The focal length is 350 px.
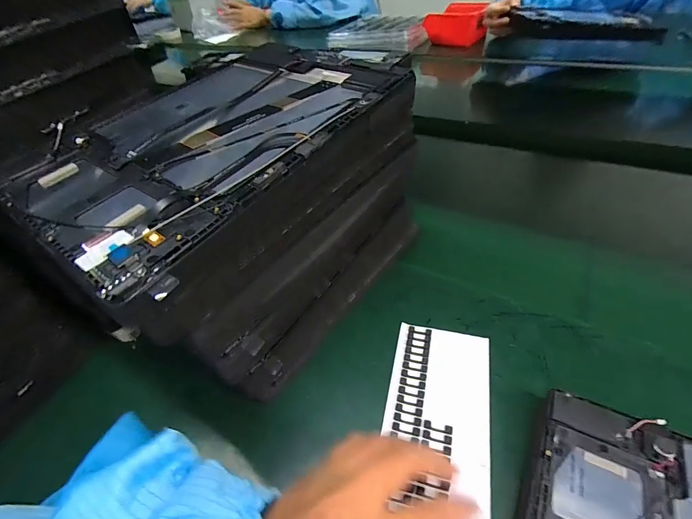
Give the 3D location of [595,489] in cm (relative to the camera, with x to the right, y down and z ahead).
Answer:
(13.6, 12.7, 20.5)

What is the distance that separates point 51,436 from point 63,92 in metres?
0.29

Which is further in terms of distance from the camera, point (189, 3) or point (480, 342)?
point (189, 3)

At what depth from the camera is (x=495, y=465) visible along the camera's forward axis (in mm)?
236

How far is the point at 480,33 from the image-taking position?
2.741 feet

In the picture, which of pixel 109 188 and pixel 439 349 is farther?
pixel 439 349

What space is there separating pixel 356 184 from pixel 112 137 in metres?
0.16

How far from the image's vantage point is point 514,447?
0.24m

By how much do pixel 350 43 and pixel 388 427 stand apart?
92.3 cm

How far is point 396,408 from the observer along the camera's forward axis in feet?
0.87

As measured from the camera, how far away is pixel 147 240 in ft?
0.48

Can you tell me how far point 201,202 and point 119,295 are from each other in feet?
0.18

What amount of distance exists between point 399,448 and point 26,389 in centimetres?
29.4

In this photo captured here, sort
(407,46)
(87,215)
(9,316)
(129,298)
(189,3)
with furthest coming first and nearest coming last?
(189,3) → (407,46) → (9,316) → (87,215) → (129,298)

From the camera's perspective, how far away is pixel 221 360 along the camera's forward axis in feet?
0.67

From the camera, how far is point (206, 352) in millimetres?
191

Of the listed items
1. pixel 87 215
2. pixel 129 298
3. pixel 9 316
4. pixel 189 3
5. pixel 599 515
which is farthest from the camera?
pixel 189 3

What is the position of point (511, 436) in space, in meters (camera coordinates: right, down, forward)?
(0.111, 0.120, 0.248)

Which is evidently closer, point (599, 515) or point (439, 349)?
point (599, 515)

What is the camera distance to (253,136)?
0.21 m

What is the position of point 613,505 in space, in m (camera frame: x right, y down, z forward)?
(0.142, 0.131, 0.199)

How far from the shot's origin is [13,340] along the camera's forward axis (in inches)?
9.48

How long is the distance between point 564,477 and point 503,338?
0.11 meters
